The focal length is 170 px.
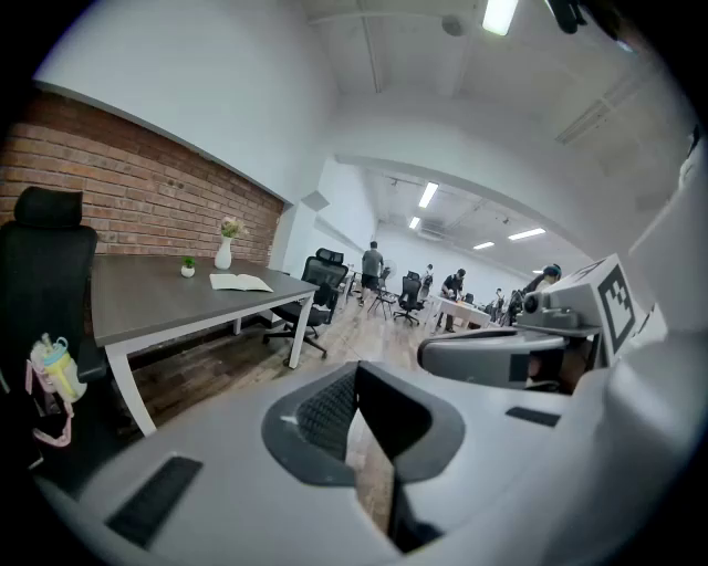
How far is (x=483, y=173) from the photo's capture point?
47.13 inches

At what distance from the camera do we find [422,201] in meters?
3.49

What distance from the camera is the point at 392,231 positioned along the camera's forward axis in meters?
5.25

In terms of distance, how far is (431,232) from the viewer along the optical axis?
496.4 cm

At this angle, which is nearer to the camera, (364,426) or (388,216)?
(364,426)

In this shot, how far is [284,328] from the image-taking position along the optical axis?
1809mm

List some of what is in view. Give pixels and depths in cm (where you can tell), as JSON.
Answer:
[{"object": "open book", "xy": [239, 283], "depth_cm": 69.9}, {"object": "person", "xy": [372, 265]}]

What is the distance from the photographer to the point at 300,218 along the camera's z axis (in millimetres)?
1688

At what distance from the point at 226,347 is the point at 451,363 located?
1.67 metres

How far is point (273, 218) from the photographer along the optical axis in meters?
1.55

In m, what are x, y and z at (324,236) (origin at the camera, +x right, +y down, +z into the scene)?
(-0.512, -0.825, 2.856)

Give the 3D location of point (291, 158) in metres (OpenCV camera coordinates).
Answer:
(-0.580, -1.161, 1.281)

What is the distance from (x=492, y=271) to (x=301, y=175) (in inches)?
240.81

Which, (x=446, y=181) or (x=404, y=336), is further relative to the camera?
(x=404, y=336)

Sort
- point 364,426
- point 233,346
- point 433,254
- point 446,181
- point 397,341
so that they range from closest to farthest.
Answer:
point 364,426 < point 233,346 < point 446,181 < point 397,341 < point 433,254

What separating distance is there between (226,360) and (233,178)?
1.42 m

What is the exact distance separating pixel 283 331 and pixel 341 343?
0.70 meters

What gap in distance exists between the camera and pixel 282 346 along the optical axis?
1511 mm
